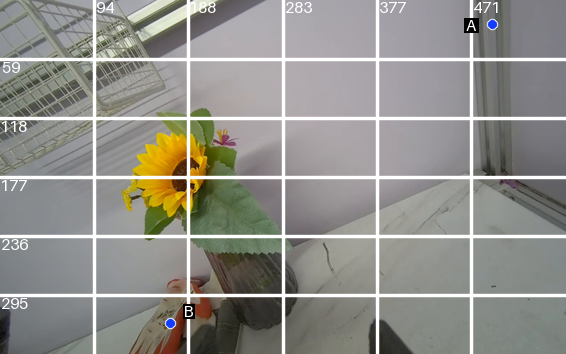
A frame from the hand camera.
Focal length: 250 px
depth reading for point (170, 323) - 40 centimetres
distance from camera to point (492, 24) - 36 centimetres
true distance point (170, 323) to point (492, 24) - 63 centimetres
